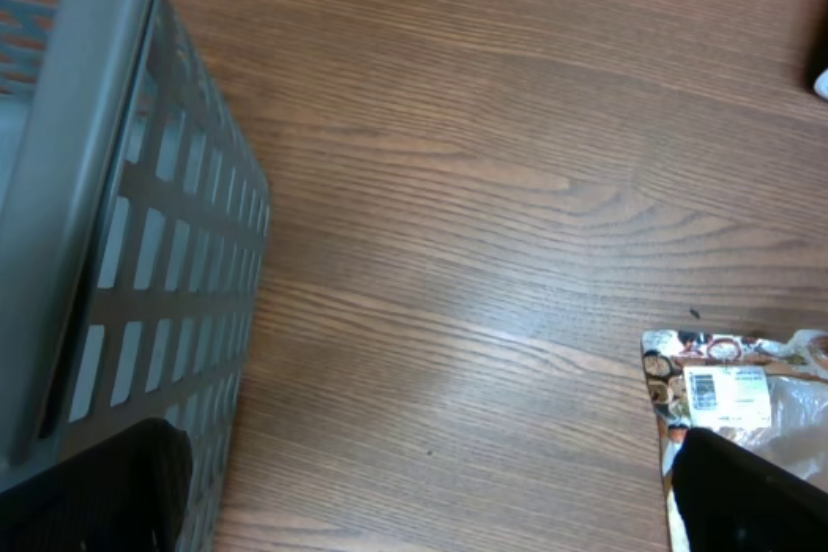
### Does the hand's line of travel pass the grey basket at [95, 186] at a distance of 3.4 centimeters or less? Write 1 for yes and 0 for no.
0

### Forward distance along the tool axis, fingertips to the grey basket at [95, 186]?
around 3.0 centimeters

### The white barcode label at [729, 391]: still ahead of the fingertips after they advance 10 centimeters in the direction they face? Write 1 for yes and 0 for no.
1

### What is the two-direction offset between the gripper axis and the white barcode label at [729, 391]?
right by 22.0 centimeters / down by 17.1 centimeters

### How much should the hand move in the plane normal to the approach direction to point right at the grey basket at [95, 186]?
left by 6.7 centimeters / up by 4.2 centimeters

